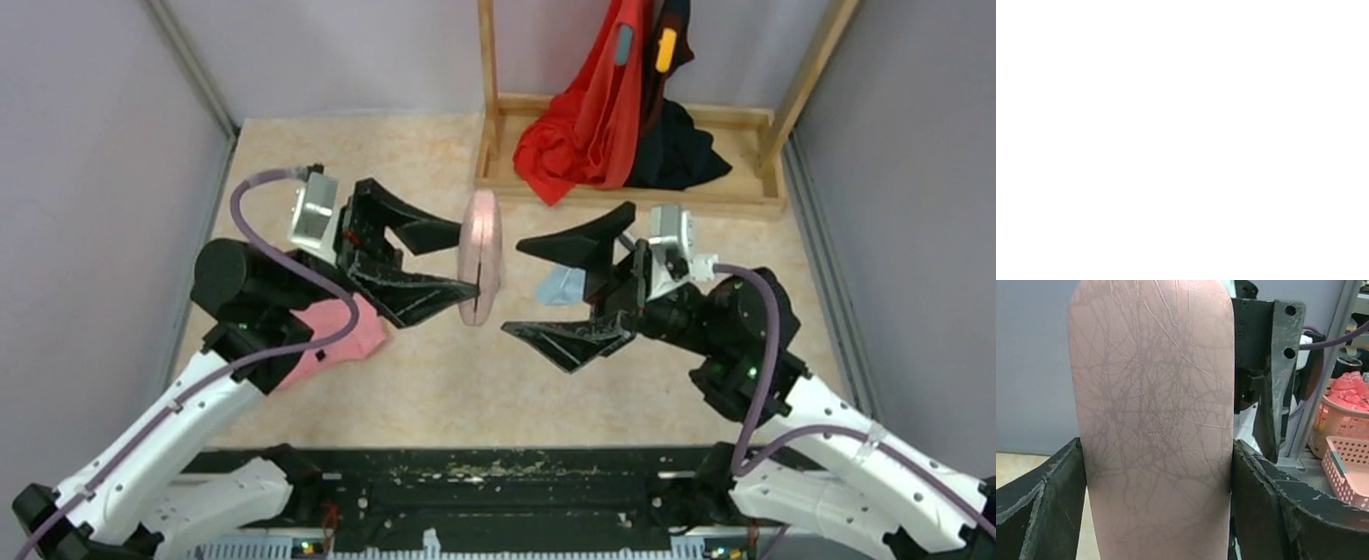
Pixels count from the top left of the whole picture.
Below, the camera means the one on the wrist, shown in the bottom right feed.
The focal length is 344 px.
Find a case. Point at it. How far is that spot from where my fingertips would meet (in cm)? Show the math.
Where the fingertips would meet: pixel (1159, 447), depth ≈ 14.9 cm
Case: pixel (1153, 420), depth ≈ 12.2 cm
Ahead = object depth - fingertip depth = 12.2 - 14.9 = -2.7 cm
Right of the fingertips ≈ -0.2 cm
Down from the fingertips ≈ -1.3 cm
Total distance = sqrt(ahead^2 + right^2 + down^2) = sqrt((-2.7)^2 + (-0.2)^2 + (-1.3)^2) = 3.0 cm
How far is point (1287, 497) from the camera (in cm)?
8.4
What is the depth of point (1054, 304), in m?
0.734
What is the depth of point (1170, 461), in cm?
12.6
